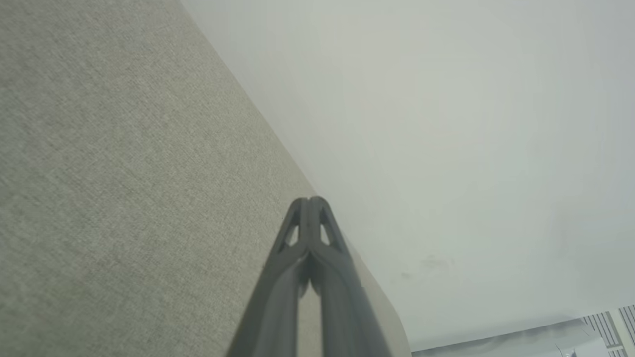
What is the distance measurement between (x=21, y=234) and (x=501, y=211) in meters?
0.869

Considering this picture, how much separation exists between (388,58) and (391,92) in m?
0.067

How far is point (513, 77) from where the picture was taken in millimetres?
569

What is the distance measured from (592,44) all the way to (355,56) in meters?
0.437

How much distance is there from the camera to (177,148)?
0.746 feet

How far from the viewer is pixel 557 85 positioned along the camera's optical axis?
1.881ft

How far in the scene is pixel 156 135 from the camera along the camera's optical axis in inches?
8.44

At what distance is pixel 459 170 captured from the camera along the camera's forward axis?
68.9 cm

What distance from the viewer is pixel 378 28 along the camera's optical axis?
1.758ft

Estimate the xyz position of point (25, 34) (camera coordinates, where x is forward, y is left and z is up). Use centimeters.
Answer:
(15.9, 16.1, 8.0)

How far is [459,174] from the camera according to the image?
0.695m

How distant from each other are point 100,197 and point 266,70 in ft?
1.578

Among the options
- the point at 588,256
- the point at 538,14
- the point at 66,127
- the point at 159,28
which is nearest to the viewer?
the point at 66,127

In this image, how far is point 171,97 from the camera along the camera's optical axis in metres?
0.246

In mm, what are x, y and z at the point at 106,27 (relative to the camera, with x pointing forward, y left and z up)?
(213, 153, 110)

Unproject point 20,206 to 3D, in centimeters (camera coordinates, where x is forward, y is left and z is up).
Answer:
(12.9, 13.3, -1.3)

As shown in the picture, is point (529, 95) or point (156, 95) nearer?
point (156, 95)

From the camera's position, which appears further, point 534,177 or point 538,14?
point 534,177

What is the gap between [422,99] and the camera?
0.603 metres

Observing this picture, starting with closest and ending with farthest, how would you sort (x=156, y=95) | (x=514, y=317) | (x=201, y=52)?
1. (x=156, y=95)
2. (x=201, y=52)
3. (x=514, y=317)

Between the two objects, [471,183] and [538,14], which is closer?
[538,14]

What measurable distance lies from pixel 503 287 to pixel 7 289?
1109 millimetres

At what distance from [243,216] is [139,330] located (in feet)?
0.405
